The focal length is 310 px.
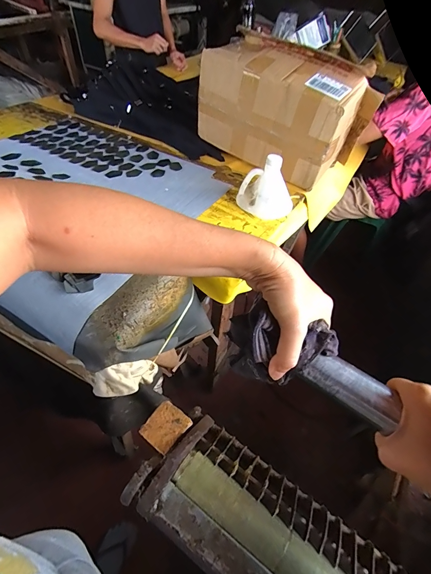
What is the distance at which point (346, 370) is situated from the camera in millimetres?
286

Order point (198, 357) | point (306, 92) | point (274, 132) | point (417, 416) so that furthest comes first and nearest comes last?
point (198, 357)
point (274, 132)
point (306, 92)
point (417, 416)

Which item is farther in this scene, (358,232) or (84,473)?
(358,232)

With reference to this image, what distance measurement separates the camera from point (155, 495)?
0.27 metres

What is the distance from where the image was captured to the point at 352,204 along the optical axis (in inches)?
54.25

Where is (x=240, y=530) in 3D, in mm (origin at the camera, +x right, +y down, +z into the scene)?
(21, 203, 254)

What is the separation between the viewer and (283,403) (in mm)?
1456

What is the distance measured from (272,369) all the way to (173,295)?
1.463 feet

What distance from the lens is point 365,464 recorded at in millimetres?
869

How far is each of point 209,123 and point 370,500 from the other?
1.15m

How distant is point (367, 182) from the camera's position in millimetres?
1373

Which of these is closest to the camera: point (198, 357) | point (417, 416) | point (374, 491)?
point (417, 416)

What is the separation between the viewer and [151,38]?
1.52m

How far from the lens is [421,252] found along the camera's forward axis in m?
1.26

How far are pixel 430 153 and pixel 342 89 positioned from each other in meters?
0.61

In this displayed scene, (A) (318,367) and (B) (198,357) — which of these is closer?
(A) (318,367)

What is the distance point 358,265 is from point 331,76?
3.193 feet

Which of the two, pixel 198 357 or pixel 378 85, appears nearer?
pixel 198 357

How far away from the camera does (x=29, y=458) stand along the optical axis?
40.87 inches

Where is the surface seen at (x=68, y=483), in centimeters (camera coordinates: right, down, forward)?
(-51.2, 68.6, 106.1)

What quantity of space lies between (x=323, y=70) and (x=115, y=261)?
926mm

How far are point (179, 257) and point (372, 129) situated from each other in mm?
1193

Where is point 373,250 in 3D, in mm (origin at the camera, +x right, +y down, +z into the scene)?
(815, -187, 1573)
